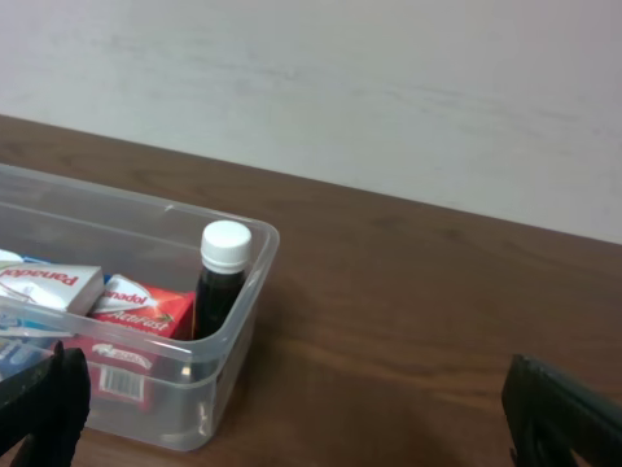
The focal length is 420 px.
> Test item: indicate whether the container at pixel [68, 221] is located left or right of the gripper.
Left
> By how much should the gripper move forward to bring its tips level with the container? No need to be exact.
~9 inches
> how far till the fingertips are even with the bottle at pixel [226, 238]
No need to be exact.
~6 inches
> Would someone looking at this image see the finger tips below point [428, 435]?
No
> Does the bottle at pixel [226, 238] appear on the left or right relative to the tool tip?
Left
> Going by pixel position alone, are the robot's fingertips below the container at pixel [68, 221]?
Yes
